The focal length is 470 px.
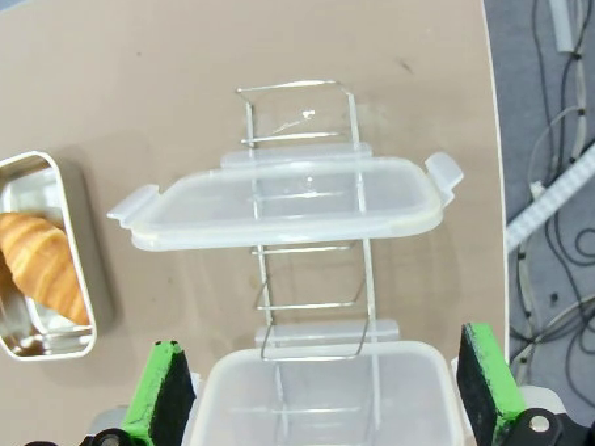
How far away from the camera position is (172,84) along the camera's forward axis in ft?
1.32

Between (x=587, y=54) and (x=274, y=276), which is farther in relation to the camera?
(x=587, y=54)

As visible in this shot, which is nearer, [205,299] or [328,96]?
[328,96]

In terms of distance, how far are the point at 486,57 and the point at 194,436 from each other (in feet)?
1.24

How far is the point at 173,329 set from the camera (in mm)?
434

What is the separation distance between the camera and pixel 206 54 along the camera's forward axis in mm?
396

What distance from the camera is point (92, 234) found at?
0.43 meters

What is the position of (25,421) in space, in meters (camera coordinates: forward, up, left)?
(0.480, -0.235, 0.336)

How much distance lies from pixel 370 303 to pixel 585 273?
3.788ft

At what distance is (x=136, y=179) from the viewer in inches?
16.50

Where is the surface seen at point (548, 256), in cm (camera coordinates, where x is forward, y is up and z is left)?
(124.9, -9.3, -72.5)

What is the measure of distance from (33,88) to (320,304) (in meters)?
0.36

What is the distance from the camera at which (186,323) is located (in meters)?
0.43

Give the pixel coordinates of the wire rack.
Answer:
[296,100]

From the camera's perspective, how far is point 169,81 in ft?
1.32

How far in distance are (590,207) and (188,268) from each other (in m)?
1.24

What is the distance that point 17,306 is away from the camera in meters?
0.43

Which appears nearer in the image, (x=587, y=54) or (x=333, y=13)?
(x=333, y=13)
